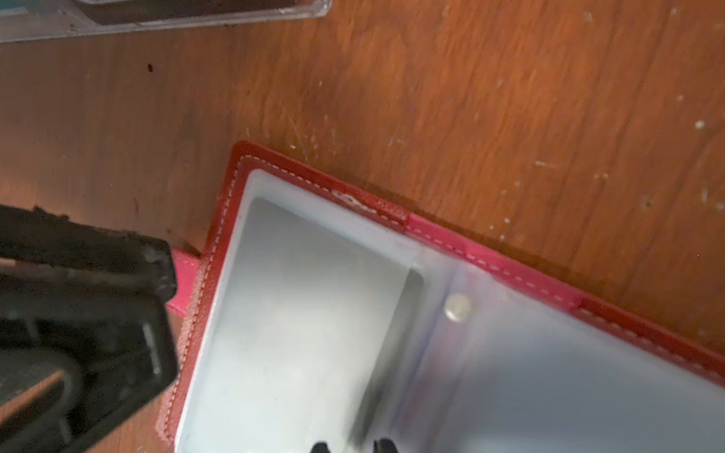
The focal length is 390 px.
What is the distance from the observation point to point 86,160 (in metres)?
0.15

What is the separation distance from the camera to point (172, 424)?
13.8cm

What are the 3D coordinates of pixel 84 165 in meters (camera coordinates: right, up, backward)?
(-0.112, 0.023, -0.155)

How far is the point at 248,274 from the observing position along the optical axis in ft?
0.38

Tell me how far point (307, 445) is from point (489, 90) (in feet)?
0.33

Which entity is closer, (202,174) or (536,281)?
(536,281)

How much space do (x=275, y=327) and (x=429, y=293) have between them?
46 millimetres

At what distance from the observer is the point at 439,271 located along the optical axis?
9.6cm

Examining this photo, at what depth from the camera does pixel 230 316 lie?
0.12m

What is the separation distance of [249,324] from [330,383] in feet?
0.10

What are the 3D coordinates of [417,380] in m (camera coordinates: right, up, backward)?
(0.013, -0.036, -0.098)

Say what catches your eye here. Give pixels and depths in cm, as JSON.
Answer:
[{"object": "holder", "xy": [664, 346], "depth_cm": 8.2}, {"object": "card", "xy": [311, 323], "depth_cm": 10.8}]

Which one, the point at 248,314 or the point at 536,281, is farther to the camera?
the point at 248,314

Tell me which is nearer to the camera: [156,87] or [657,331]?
[657,331]

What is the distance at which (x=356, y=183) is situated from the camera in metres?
0.11

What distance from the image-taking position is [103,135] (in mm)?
151

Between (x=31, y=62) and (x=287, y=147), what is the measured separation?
0.14 m

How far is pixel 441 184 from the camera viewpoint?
0.336 feet
